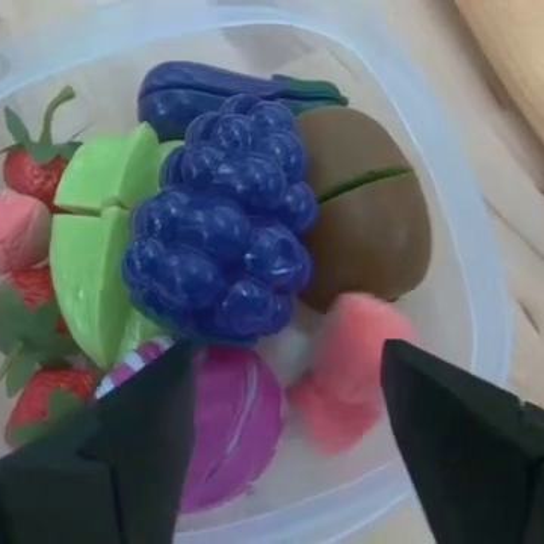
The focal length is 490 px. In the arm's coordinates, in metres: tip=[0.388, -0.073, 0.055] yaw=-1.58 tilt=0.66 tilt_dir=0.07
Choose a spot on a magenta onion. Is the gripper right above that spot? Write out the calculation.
Magenta onion: pixel (228, 423)
Going straight down, the gripper lands at: (287, 377)
Gap right in the picture ≈ -0.015 m
Gap up in the picture ≈ -0.014 m
Picture right, in the arm's axes = (cos(yaw), sin(yaw)) = (cos(-1.58), sin(-1.58)) = (-0.009, -1.000)
Picture up, in the arm's axes = (-sin(yaw), cos(yaw)) = (1.000, -0.009)
Move = gap right * picture right + gap up * picture up = -0.015 * (-0.009, -1.000) + (-0.014) * (1.000, -0.009) = (-0.014, 0.015) m
New position = tip + move = (0.388, -0.073) + (-0.014, 0.015) = (0.374, -0.058) m
Distance to move = sqrt((-0.014)^2 + 0.015^2) = 0.021 m
Lined up (within 0.02 m)? 0.021 >= 0.02, so no
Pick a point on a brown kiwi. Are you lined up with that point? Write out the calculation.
Brown kiwi: pixel (372, 212)
Going straight down, the gripper lands at: (287, 377)
Gap right in the picture ≈ 0.024 m
Gap up in the picture ≈ 0.042 m
Picture right, in the arm's axes = (cos(yaw), sin(yaw)) = (cos(-1.58), sin(-1.58)) = (-0.009, -1.000)
Picture up, in the arm's axes = (-sin(yaw), cos(yaw)) = (1.000, -0.009)
Move = gap right * picture right + gap up * picture up = 0.024 * (-0.009, -1.000) + 0.042 * (1.000, -0.009) = (0.042, -0.024) m
New position = tip + move = (0.388, -0.073) + (0.042, -0.024) = (0.430, -0.097) m
Distance to move = sqrt(0.042^2 + (-0.024)^2) = 0.048 m
Lined up (within 0.02 m)? 0.048 >= 0.02, so no
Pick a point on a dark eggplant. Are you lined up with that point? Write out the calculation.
Dark eggplant: pixel (210, 91)
Going straight down, the gripper lands at: (287, 377)
Gap right in the picture ≈ -0.024 m
Gap up in the picture ≈ 0.095 m
Picture right, in the arm's axes = (cos(yaw), sin(yaw)) = (cos(-1.58), sin(-1.58)) = (-0.009, -1.000)
Picture up, in the arm's axes = (-sin(yaw), cos(yaw)) = (1.000, -0.009)
Move = gap right * picture right + gap up * picture up = -0.024 * (-0.009, -1.000) + 0.095 * (1.000, -0.009) = (0.095, 0.023) m
New position = tip + move = (0.388, -0.073) + (0.095, 0.023) = (0.483, -0.050) m
Distance to move = sqrt(0.095^2 + 0.023^2) = 0.098 m
Lined up (within 0.02 m)? 0.098 >= 0.02, so no
